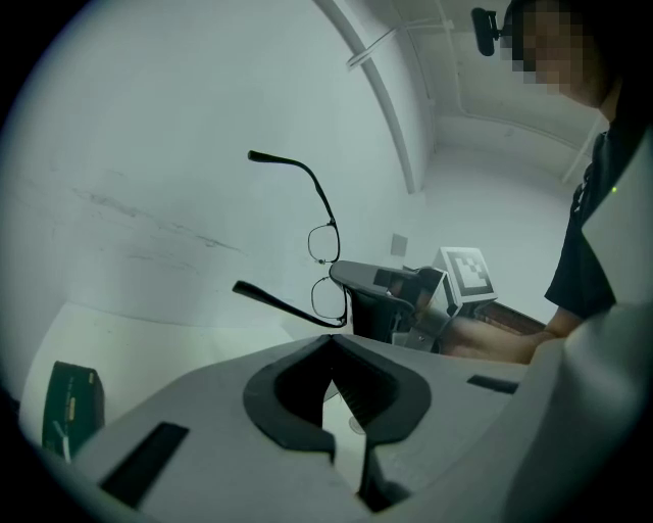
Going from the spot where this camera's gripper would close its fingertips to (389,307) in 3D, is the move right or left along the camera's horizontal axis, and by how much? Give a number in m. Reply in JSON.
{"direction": "right", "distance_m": 0.061}

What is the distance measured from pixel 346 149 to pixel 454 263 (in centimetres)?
70.4

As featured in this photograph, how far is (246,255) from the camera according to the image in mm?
469

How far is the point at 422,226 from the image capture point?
1392 mm

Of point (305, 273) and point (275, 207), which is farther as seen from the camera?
point (305, 273)

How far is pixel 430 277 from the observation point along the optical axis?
0.466 ft

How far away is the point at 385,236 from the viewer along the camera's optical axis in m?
1.261

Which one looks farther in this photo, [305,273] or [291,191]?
[305,273]

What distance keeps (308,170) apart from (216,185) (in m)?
0.324

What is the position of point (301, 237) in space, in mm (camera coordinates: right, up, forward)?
(-108, 88, 616)

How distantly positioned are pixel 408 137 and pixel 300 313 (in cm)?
142.8

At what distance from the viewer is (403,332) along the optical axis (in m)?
0.148

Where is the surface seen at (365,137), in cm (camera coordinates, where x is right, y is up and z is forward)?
(20.1, 65.2, 68.5)

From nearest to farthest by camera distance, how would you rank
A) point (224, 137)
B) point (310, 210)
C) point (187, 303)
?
point (224, 137) < point (187, 303) < point (310, 210)

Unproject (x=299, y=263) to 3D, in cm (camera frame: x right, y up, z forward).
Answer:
(-12.3, -1.7, 65.3)

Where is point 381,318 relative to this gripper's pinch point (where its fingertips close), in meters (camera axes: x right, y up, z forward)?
(0.056, -0.018, 0.064)

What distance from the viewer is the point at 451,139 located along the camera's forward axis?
132.4cm

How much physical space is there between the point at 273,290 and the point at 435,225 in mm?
1562

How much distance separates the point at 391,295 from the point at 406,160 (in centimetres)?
133.5

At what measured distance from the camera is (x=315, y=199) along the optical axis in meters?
0.604

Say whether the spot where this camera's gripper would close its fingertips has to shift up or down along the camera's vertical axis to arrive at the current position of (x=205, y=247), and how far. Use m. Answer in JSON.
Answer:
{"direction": "up", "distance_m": 0.085}

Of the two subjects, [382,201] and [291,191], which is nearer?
[291,191]

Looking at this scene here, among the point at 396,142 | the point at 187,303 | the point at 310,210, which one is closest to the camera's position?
the point at 187,303

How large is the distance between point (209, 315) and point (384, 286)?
547 millimetres

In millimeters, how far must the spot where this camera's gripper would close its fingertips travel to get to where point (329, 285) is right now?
764

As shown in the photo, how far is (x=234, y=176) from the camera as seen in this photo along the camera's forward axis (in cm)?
35.9

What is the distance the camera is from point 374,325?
18.1 centimetres
